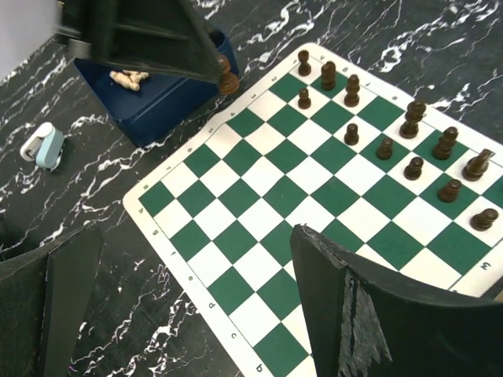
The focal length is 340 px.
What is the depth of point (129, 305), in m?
0.38
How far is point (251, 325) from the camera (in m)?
0.33
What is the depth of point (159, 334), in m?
0.35
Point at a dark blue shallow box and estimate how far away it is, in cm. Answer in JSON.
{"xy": [148, 111], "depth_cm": 42.8}
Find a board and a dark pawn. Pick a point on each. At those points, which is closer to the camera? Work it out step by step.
Board: at (266, 174), depth: about 39.5 cm
Dark pawn: at (485, 217), depth: about 29.1 cm
Comparison: 29.1 < 39.5
Closer: dark pawn
